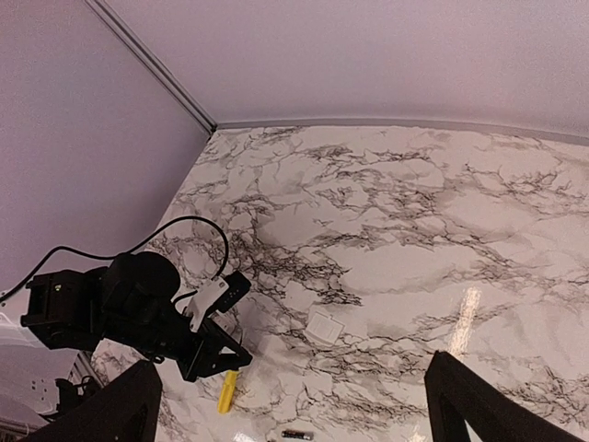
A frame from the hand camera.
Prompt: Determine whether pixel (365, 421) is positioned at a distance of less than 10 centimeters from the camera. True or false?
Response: false

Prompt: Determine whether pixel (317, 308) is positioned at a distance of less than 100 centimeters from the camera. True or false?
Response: true

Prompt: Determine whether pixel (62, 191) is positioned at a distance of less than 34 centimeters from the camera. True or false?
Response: false

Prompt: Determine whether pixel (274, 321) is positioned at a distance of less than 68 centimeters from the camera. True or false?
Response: true

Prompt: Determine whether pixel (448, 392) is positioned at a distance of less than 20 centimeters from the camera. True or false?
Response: true

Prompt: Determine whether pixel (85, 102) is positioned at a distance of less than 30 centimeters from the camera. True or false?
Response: false

